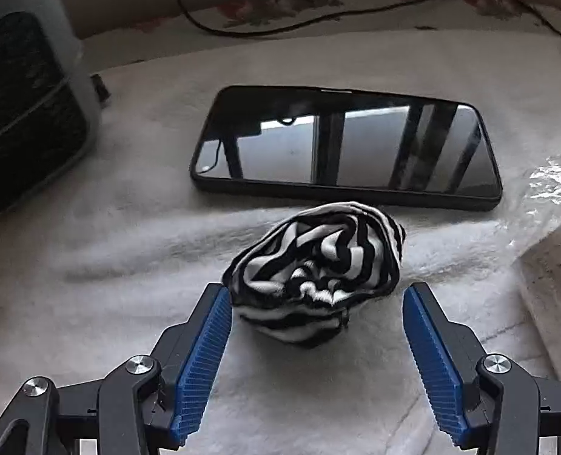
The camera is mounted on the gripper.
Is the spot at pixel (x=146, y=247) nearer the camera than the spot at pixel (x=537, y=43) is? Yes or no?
Yes
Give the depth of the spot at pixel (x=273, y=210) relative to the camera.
Roughly 7.0 inches
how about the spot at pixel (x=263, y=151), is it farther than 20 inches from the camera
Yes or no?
No
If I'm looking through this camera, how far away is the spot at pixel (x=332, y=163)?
Roughly 7.2 inches
